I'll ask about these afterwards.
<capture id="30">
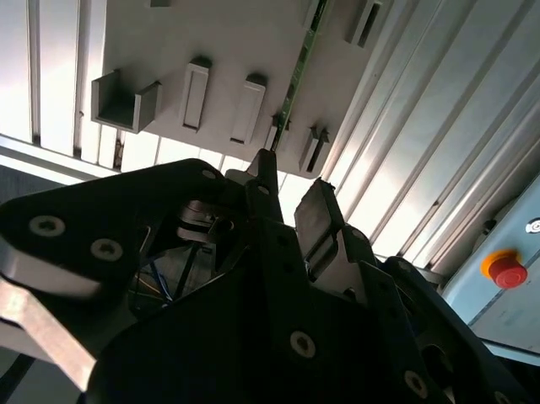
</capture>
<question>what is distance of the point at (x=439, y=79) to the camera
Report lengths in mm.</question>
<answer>276 millimetres</answer>
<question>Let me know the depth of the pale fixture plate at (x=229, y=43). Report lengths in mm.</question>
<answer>263 millimetres</answer>
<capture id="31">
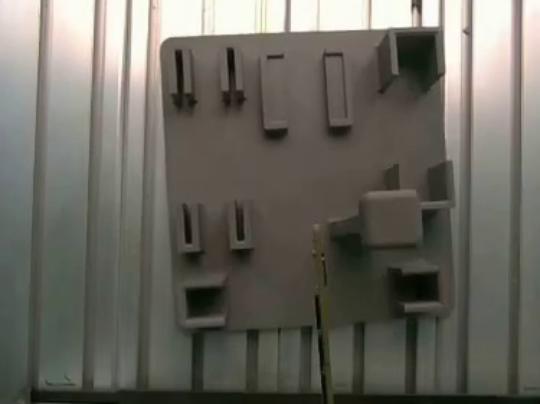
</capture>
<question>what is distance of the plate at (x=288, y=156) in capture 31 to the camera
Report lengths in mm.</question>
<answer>423 millimetres</answer>
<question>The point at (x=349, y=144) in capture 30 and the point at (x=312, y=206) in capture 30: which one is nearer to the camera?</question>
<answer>the point at (x=312, y=206) in capture 30</answer>
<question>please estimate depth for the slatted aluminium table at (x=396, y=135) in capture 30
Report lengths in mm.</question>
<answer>304 millimetres</answer>
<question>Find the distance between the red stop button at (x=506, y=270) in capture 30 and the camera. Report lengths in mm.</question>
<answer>304 millimetres</answer>
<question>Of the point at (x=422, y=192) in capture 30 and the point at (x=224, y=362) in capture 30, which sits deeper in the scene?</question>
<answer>the point at (x=422, y=192) in capture 30</answer>
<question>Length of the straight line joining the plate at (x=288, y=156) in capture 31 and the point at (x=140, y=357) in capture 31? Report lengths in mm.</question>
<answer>183 millimetres</answer>
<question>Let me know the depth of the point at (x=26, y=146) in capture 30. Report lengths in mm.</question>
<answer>328 millimetres</answer>
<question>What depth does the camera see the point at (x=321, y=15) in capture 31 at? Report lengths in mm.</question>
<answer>441 millimetres</answer>
